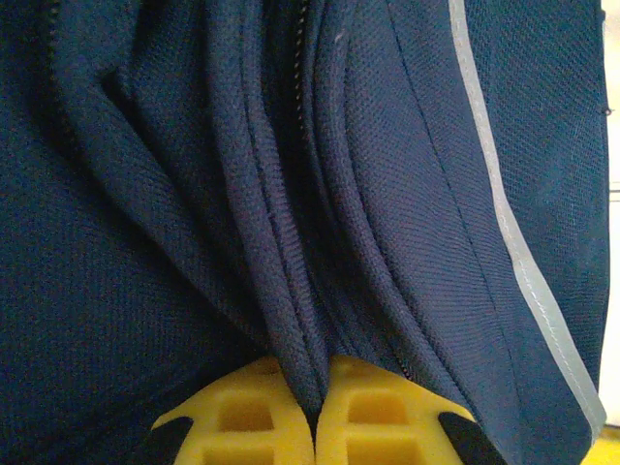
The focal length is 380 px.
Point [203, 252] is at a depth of 8.0 cm.
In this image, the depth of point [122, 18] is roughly 7.1 cm.
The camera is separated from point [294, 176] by 7.7 cm.
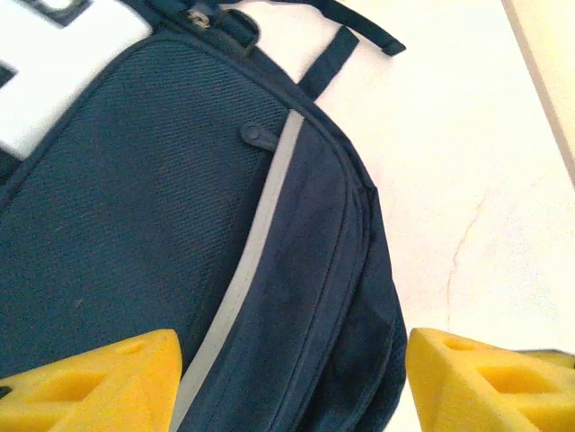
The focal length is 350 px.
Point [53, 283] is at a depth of 15.2 cm.
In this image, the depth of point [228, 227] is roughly 18.8 cm.
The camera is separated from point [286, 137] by 20.9 cm.
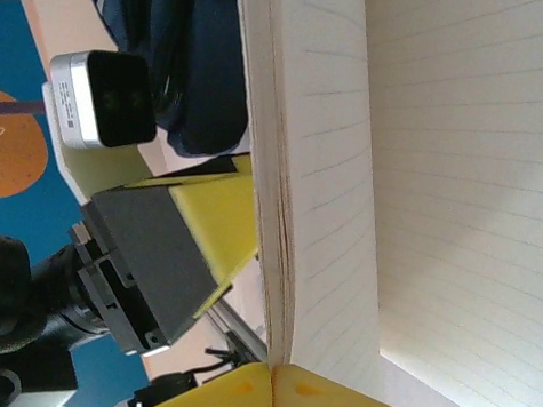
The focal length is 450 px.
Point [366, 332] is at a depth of 16.3 cm.
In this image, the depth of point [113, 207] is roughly 15.4 cm.
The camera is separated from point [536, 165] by 12.7 cm.
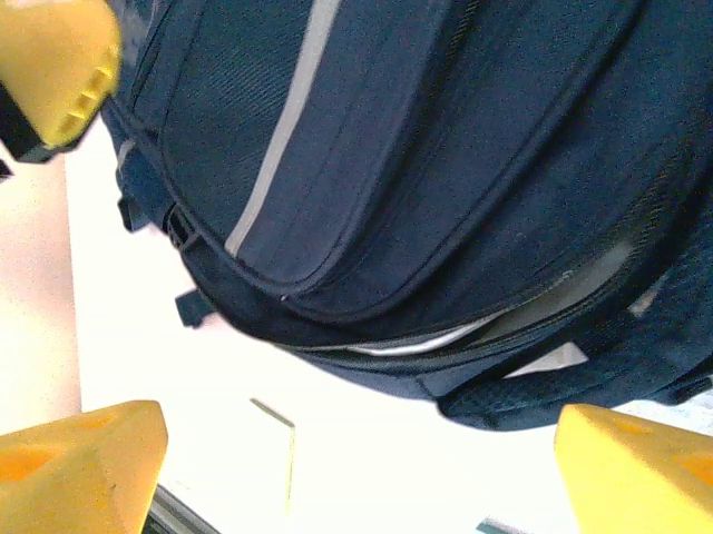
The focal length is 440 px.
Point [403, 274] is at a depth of 17.0 cm.
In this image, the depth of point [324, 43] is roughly 16.1 cm.
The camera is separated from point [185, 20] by 22.5 cm.
